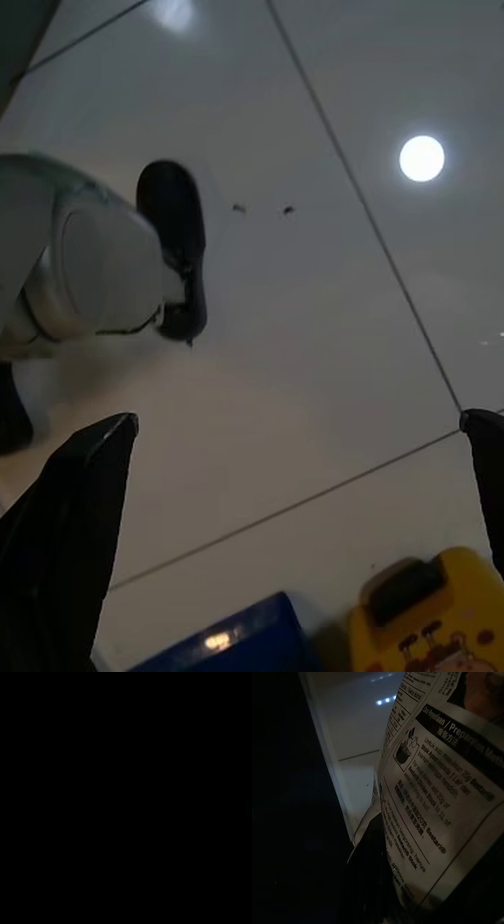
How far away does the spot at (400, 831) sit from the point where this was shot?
6.9 centimetres
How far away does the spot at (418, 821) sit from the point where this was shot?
6.5 centimetres
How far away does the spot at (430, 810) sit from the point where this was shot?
6.3 centimetres
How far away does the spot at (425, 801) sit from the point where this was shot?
6.5 centimetres
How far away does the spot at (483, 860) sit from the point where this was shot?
6.3 centimetres
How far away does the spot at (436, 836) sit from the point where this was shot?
6.4 centimetres
